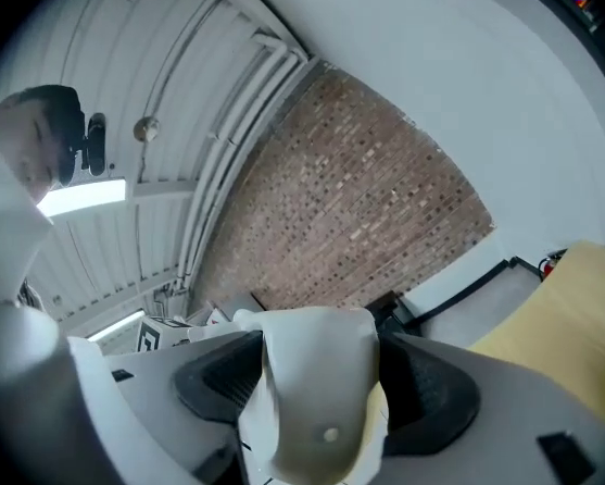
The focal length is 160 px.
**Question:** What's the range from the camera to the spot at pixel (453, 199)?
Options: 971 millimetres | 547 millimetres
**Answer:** 971 millimetres

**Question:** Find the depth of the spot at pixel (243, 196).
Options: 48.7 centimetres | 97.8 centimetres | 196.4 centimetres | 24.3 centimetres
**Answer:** 196.4 centimetres

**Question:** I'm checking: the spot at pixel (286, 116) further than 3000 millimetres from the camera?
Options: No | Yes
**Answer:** No

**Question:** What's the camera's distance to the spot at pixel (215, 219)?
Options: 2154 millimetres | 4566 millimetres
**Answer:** 2154 millimetres

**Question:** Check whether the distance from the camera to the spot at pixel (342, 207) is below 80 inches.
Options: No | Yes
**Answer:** Yes

